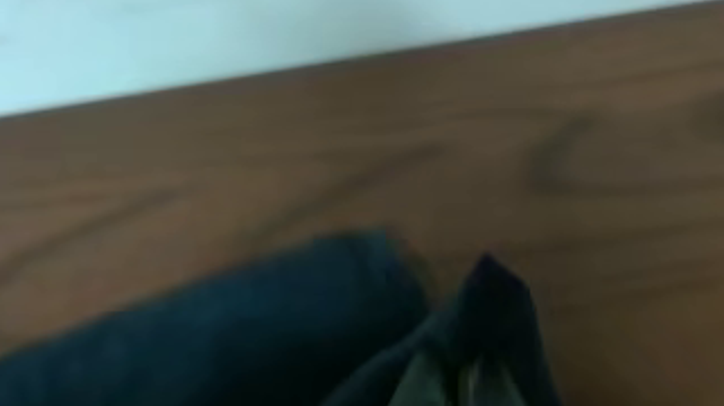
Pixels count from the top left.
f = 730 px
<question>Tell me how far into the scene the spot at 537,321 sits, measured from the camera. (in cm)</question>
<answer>About 28.1 cm</answer>
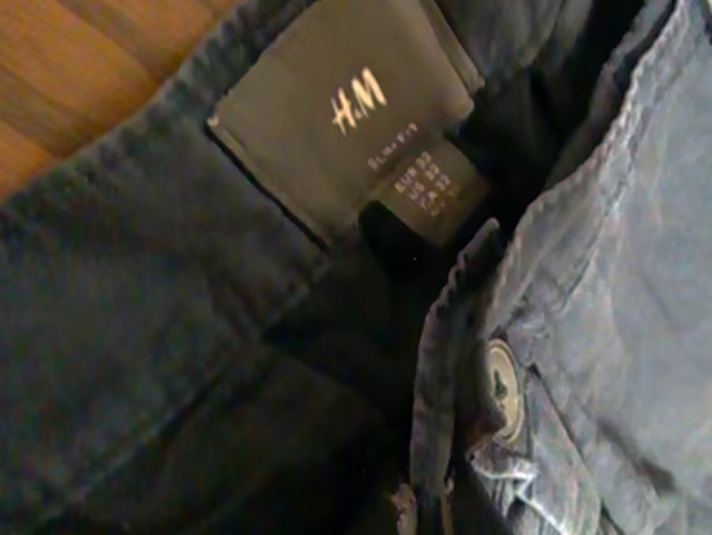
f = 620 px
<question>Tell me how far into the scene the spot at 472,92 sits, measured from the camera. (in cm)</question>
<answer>About 12.1 cm</answer>
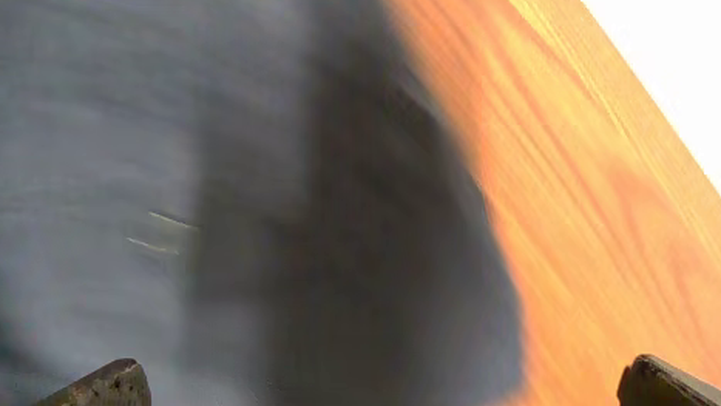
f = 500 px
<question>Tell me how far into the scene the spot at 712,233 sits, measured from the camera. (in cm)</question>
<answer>About 44.1 cm</answer>
